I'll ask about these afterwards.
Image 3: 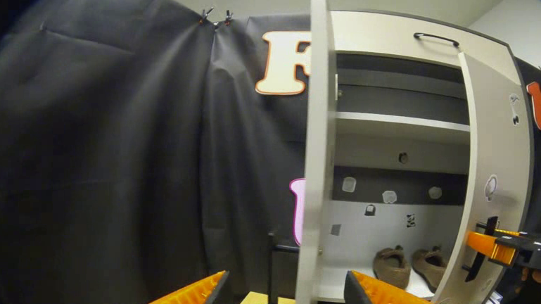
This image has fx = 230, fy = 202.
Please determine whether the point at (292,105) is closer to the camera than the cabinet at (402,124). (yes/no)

No.

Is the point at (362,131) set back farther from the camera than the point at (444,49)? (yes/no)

Yes.

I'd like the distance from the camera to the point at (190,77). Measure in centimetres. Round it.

66

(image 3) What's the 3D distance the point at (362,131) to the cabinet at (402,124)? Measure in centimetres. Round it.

16

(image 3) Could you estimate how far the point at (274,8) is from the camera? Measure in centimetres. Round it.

76

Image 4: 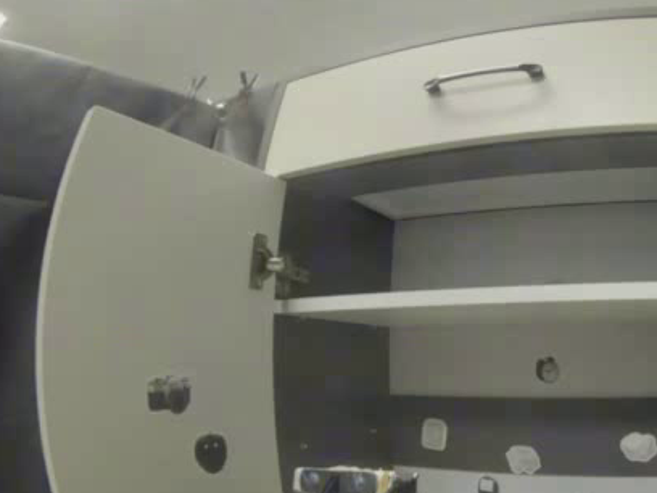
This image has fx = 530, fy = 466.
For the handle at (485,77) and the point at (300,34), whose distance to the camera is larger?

point at (300,34)

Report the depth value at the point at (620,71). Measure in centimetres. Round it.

38

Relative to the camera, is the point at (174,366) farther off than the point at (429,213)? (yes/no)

No.

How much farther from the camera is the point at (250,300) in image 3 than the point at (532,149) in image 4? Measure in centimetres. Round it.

28

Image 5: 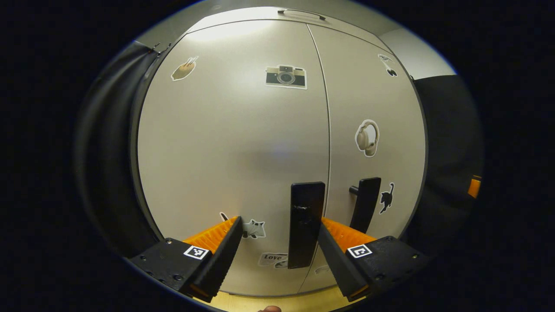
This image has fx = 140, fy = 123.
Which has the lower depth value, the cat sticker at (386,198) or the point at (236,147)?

point at (236,147)

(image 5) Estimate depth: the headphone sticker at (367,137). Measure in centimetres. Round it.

14

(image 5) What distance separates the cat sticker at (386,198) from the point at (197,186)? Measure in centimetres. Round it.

25

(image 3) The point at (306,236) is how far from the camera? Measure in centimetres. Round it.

16

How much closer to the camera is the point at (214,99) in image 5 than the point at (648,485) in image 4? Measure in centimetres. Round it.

37

